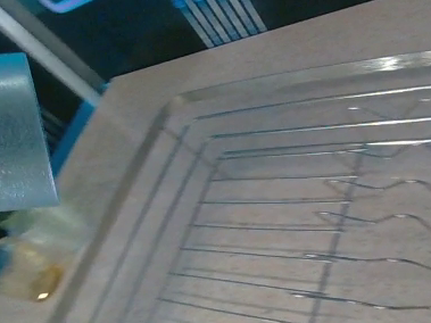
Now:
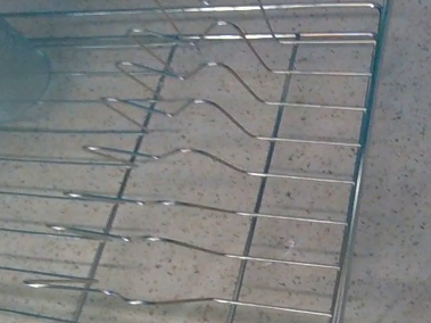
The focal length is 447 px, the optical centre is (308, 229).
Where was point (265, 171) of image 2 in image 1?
out of view
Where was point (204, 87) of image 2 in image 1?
[386, 184]
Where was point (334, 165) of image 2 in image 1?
out of view
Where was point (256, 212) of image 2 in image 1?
out of view
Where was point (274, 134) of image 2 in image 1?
out of view
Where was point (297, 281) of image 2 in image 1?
out of view
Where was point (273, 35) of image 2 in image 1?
out of view
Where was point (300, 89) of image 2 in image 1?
out of view
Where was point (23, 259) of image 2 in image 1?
out of view
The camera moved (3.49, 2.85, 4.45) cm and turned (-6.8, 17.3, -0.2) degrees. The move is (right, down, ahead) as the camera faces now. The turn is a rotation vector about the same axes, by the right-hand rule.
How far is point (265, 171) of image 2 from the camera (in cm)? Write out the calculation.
Match in image 1: out of view, so can't triangulate
Estimated depth: about 33.9 cm
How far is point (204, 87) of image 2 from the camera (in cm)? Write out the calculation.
Match in image 1: (386, 184)
Lens distortion: small
Corrected for the turn = (386, 184) rotated by (6.8, -17.3, 0.2) degrees = (250, 130)
Parallax in x = 250 - 204 = 46 px
Pixels from centre = 250 - 308 = -58 px
Depth = (focal length * move right - pixels from centre * move ahead) / parallax = (447 * 3.49 - (-58) * 4.45) / 46 = (1560.03 - (-258.1)) / 46 = 1818.13 / 46 = 39.5 cm
